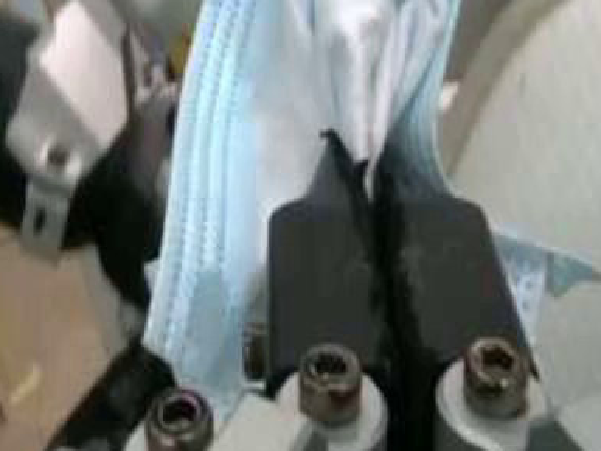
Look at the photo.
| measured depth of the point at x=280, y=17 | 135mm. |
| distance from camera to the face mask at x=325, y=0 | 130mm. |
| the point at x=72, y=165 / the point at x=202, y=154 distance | 119mm. |
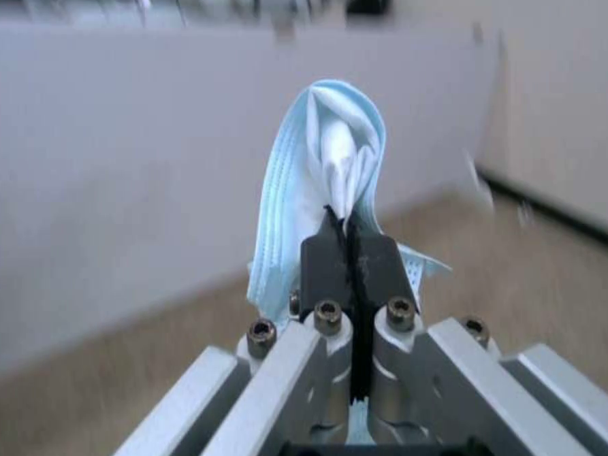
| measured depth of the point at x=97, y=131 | 510mm. |
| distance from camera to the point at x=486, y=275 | 813mm. |
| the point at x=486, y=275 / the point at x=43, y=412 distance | 906mm. |
